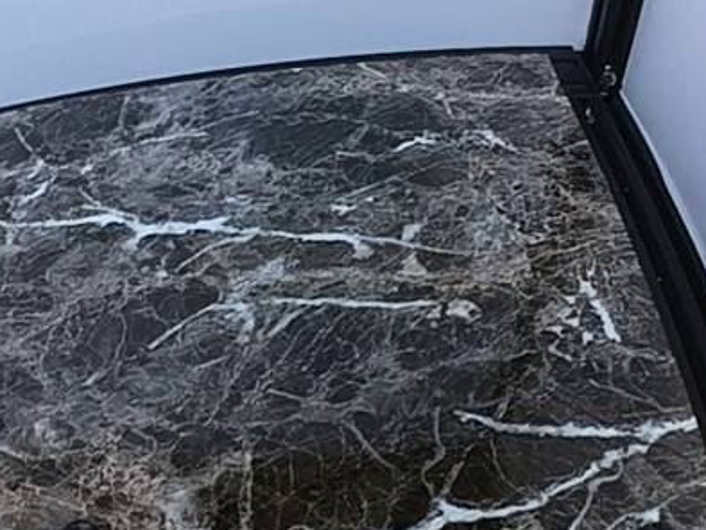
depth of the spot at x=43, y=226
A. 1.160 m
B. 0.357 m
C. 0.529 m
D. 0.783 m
B
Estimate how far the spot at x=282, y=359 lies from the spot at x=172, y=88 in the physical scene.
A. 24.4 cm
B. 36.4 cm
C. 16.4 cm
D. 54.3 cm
A
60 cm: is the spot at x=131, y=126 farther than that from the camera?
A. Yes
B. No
B
